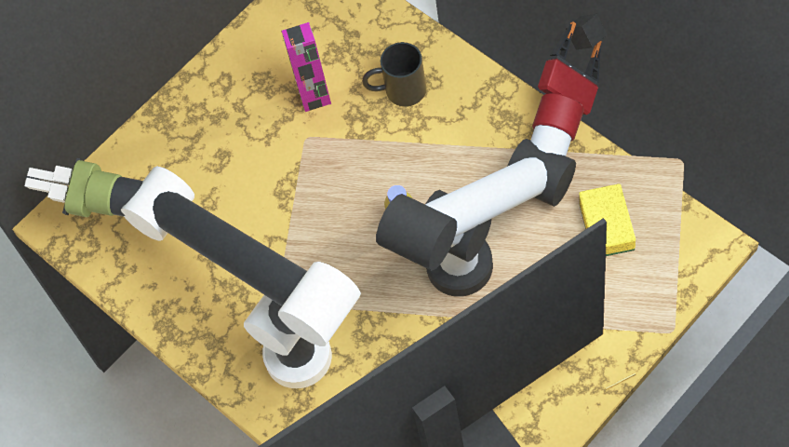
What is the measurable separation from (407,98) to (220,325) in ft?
1.65

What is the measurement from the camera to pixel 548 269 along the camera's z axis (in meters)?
2.16

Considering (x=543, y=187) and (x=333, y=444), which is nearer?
(x=333, y=444)

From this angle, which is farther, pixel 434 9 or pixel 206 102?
pixel 434 9

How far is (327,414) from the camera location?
2095 mm

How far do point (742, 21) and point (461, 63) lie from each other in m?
0.48

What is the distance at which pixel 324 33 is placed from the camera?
2883mm

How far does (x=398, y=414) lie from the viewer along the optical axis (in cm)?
224.1

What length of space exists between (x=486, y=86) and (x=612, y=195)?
318mm

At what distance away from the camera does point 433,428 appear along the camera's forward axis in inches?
89.85

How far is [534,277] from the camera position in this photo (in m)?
2.15

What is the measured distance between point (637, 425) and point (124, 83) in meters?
1.19

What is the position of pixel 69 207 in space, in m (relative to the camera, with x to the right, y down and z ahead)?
(-0.522, -0.026, 2.611)

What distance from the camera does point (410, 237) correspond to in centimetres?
232.1

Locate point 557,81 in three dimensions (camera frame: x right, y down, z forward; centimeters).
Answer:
(26.8, -23.2, 266.7)

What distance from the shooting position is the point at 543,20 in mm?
3246

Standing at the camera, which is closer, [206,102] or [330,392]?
[330,392]
